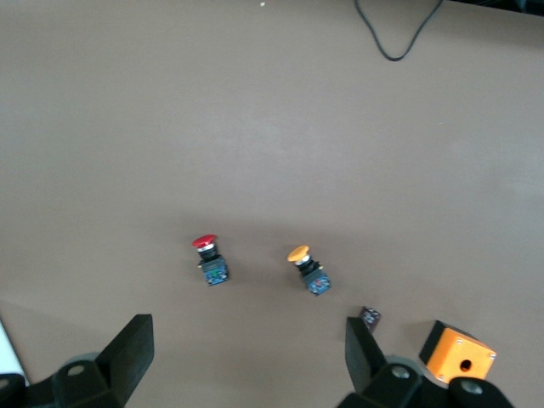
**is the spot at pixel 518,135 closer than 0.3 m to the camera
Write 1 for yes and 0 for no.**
0

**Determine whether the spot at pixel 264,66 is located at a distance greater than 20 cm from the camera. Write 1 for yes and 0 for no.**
1

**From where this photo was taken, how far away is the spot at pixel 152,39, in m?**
0.523 m

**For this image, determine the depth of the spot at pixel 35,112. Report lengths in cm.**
52.9 cm

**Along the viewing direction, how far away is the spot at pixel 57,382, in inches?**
4.0 in

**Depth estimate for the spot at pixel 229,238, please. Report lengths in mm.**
554 mm

